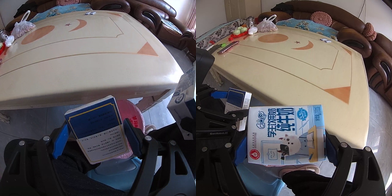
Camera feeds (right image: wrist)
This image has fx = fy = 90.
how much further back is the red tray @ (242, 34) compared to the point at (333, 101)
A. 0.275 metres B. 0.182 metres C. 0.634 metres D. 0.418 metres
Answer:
A.
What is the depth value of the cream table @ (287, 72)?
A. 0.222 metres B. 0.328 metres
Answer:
B.
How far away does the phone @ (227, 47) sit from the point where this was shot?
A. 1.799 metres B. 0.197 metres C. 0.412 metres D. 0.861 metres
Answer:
C.
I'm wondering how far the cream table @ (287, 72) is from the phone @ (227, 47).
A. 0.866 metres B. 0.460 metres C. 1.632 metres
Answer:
B.
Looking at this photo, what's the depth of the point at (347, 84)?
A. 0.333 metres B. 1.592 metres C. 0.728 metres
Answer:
A.
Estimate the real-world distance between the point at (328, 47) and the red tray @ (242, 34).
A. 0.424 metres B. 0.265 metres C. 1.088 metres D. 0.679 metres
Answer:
D.
